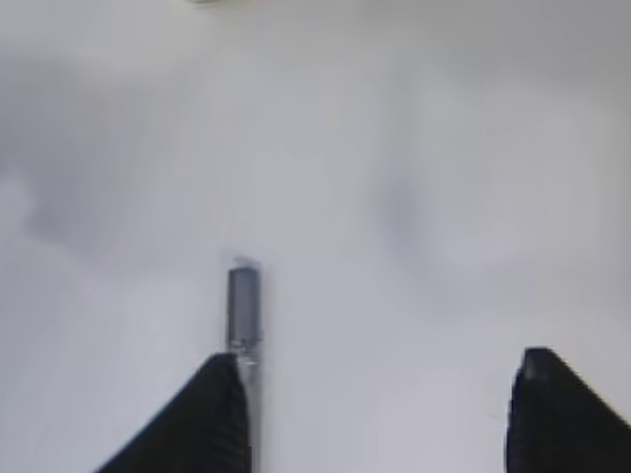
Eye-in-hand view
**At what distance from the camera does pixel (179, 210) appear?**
36.6cm

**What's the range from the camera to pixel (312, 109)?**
35.1cm

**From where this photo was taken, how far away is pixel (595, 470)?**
8.3cm

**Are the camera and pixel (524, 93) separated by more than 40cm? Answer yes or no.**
no

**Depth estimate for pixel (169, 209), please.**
36.7cm

